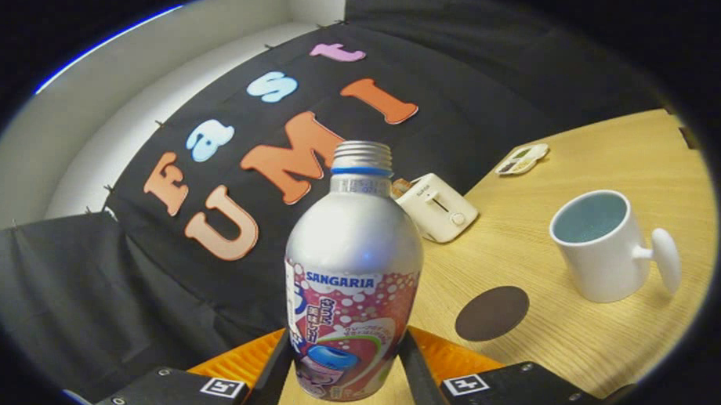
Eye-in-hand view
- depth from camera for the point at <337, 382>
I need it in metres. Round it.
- roughly 0.10m
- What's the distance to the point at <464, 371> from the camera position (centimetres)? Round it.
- roughly 8cm
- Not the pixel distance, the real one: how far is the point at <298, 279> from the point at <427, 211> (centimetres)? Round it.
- roughly 45cm
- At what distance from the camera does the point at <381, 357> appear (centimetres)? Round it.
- roughly 10cm
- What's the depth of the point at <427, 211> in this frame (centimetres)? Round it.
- roughly 51cm
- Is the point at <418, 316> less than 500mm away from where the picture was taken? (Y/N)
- Y
